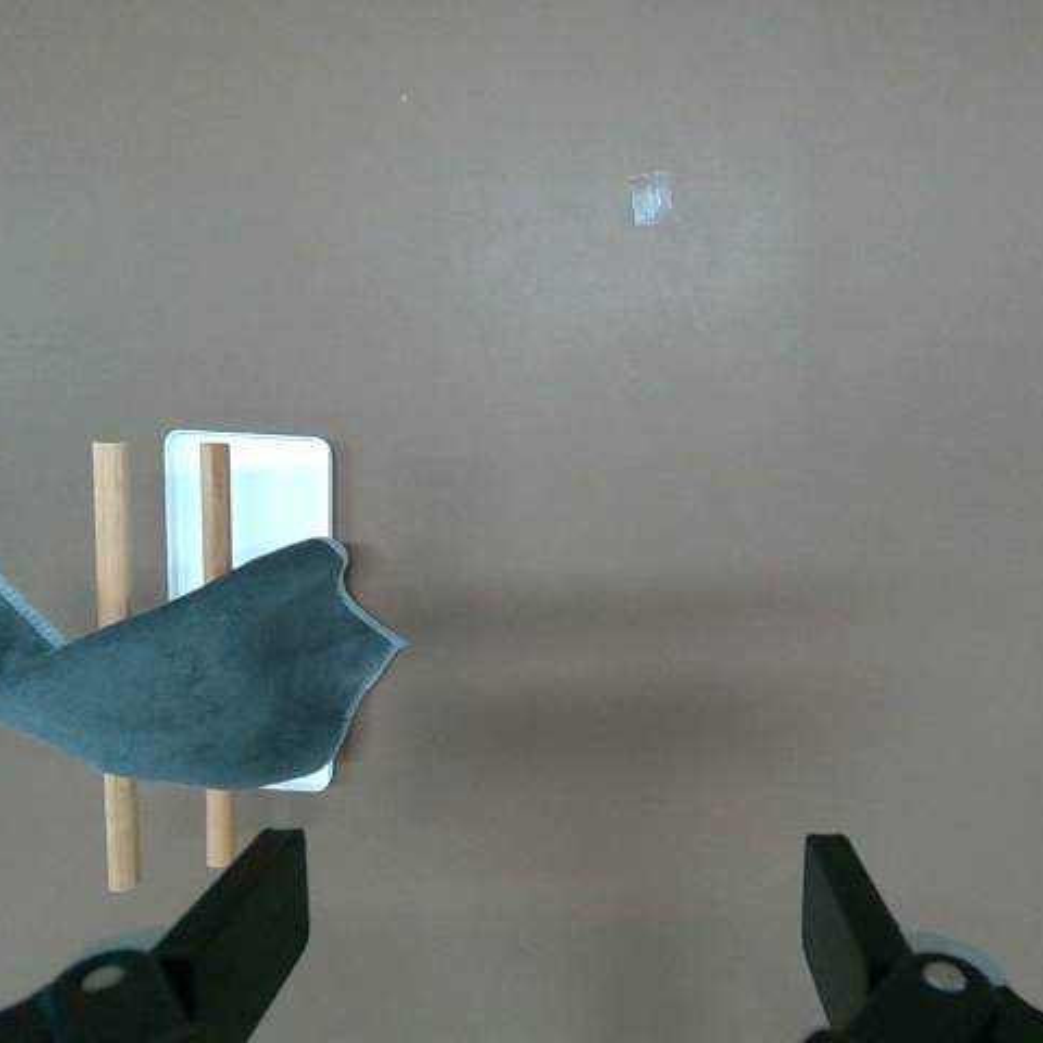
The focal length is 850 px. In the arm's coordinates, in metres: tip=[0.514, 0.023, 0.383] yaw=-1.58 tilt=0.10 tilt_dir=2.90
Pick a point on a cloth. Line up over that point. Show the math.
Cloth: at (231, 685)
Where the gripper would land: (610, 519)
Gap right in the image ≈ -0.202 m
Gap up in the image ≈ -0.069 m
Image right, in the arm's axes = (cos(yaw), sin(yaw)) = (cos(-1.58), sin(-1.58)) = (-0.009, -1.000)
Image up, in the arm's axes = (-sin(yaw), cos(yaw)) = (1.000, -0.009)
Move = gap right * image right + gap up * image up = -0.202 * (-0.009, -1.000) + (-0.069) * (1.000, -0.009) = (-0.067, 0.203) m
Goal = tip + move = (0.514, 0.023) + (-0.067, 0.203) = (0.447, 0.226) m
Length of the move = sqrt((-0.067)^2 + 0.203^2) = 0.214 m
Lined up before the move (within 0.02 m)? 0.214 >= 0.02, so no
